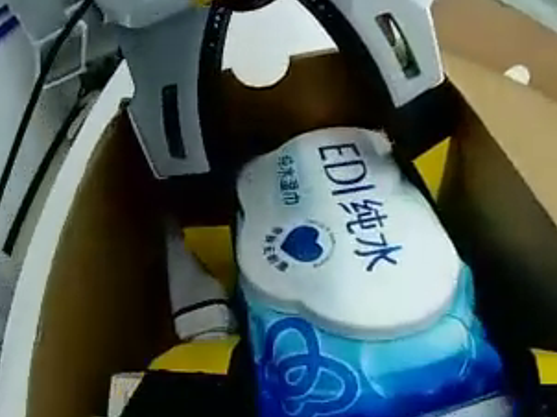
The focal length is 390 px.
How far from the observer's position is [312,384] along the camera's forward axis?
11.0 cm

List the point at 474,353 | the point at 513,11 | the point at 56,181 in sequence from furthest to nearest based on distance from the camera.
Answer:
the point at 56,181, the point at 513,11, the point at 474,353

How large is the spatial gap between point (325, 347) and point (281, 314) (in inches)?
0.71

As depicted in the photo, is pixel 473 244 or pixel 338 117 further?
pixel 338 117

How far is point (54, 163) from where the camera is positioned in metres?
1.79

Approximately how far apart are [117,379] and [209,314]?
0.06 m

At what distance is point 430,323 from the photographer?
106 millimetres

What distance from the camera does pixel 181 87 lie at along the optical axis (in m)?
0.12

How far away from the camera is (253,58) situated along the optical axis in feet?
1.25

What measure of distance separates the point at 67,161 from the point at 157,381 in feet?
1.02

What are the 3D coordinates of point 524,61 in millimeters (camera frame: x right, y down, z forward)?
(137, -83, 177)

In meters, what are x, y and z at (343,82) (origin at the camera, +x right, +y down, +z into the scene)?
(0.030, -0.061, 0.179)

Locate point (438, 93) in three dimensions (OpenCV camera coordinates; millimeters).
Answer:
(58, -42, 130)

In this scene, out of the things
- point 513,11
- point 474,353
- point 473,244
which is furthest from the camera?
point 513,11

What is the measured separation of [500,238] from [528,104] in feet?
0.30

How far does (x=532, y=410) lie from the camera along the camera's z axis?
0.07 m

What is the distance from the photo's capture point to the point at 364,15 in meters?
0.11

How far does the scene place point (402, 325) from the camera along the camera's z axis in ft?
0.34

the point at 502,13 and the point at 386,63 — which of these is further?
the point at 502,13

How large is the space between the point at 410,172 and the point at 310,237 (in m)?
0.05

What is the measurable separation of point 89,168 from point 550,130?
0.676 feet

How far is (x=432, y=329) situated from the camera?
107 mm

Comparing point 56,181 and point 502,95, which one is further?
point 56,181
